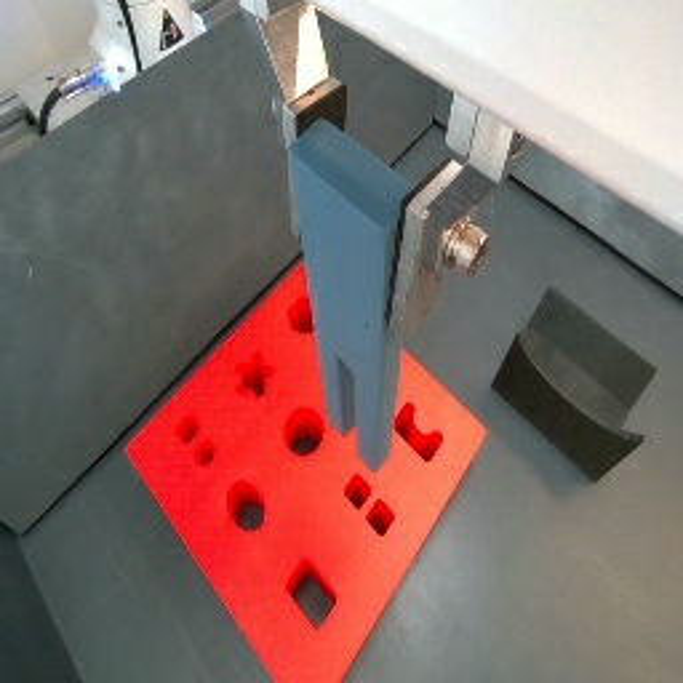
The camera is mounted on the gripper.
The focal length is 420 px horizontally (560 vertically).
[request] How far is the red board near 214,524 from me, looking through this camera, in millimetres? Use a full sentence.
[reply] The red board near 214,524 appears at a camera distance of 339mm.
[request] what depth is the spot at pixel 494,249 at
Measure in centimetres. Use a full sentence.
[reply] The estimated depth of the spot at pixel 494,249 from the camera is 52.5cm.
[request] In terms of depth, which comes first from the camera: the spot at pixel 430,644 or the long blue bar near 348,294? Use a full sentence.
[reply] Checking the spot at pixel 430,644 against the long blue bar near 348,294, the one with less depth is the long blue bar near 348,294.
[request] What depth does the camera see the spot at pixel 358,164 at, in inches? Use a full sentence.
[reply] Looking through the camera, the spot at pixel 358,164 is about 5.1in away.
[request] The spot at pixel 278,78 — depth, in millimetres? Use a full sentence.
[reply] The depth of the spot at pixel 278,78 is 131mm.
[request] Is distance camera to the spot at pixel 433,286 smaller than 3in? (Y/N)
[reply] N
